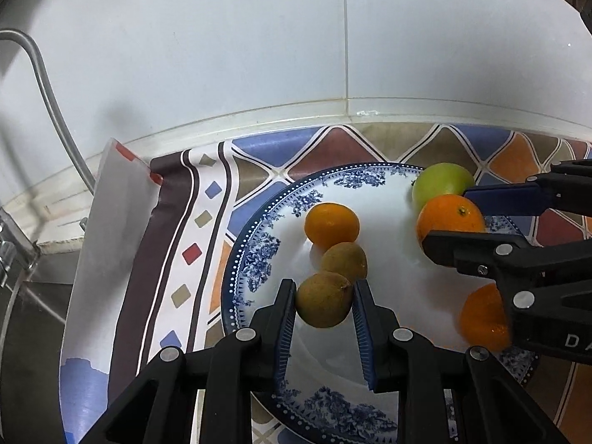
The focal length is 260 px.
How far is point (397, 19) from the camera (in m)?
0.167
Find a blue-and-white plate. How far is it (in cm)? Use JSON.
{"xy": [325, 400], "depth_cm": 10.2}
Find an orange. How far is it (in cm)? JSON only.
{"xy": [330, 223], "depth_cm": 16.0}
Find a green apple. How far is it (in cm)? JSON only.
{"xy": [443, 178], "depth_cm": 15.7}
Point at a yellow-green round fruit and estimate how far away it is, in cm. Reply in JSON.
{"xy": [325, 295], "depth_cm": 10.2}
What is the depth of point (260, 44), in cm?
17.6
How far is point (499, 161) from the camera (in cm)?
23.6
